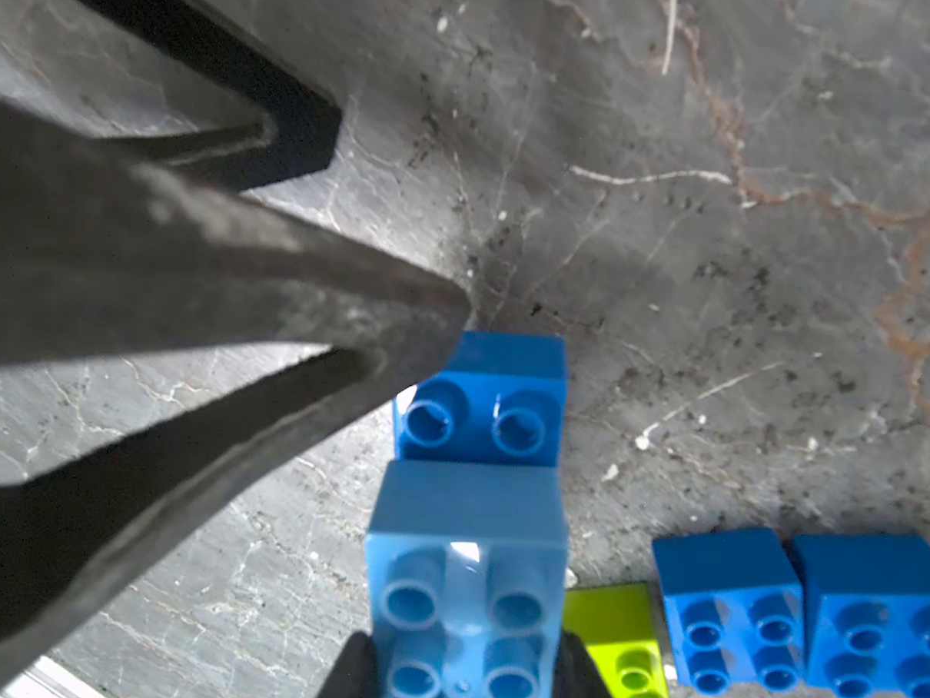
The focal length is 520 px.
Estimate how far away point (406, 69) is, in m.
0.106
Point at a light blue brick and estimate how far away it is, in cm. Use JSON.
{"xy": [466, 538], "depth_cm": 8.4}
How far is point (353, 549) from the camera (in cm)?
16.3
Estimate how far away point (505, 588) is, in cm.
8.3
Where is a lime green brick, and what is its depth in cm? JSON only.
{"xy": [609, 615], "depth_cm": 14.7}
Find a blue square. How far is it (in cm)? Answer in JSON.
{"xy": [727, 580], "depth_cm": 12.9}
